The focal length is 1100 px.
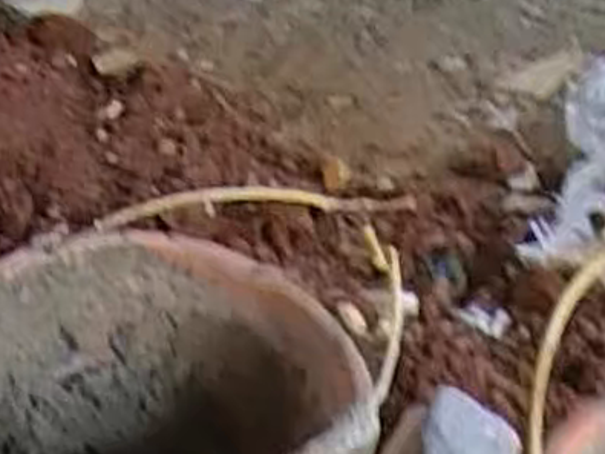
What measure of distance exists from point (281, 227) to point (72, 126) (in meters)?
0.362

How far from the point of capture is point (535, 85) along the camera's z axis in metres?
1.477

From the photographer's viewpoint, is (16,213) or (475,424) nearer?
(475,424)

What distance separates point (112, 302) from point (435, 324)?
36.1cm

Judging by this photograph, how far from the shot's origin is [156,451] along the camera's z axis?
787 mm

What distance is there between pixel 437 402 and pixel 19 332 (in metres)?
0.322

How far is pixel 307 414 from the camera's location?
29.69 inches

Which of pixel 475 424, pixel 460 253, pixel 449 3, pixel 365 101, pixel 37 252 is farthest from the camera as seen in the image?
pixel 449 3

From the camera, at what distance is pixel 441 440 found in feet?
2.749

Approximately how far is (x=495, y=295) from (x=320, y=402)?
35.1 centimetres

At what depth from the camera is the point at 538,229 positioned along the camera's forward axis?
43.45 inches

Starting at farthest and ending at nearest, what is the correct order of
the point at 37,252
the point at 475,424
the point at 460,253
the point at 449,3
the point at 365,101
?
the point at 449,3 > the point at 365,101 > the point at 460,253 > the point at 475,424 > the point at 37,252

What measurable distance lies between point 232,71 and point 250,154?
0.291m

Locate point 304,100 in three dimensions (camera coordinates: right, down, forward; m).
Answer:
(0.000, -0.172, 1.516)

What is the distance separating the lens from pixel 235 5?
6.275ft

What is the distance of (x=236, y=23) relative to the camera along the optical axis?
5.845ft

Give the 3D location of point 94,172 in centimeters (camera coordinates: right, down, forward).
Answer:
(-24.2, -6.3, 126.2)

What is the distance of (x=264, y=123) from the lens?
1.467 meters

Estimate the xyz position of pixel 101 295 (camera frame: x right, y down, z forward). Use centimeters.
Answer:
(-14.0, 4.8, 75.7)

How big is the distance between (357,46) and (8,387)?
98.3 cm

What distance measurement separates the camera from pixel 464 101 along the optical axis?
1449 mm

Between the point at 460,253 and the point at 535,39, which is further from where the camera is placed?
the point at 535,39
